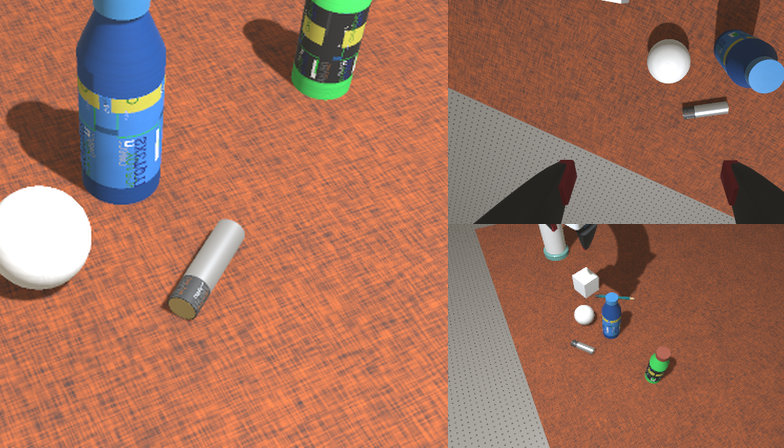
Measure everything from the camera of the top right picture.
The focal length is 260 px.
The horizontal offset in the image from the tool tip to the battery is 8 centimetres to the right.
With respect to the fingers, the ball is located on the right.
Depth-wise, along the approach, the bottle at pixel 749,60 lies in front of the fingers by 13 centimetres.
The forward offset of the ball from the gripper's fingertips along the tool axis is 21 centimetres.
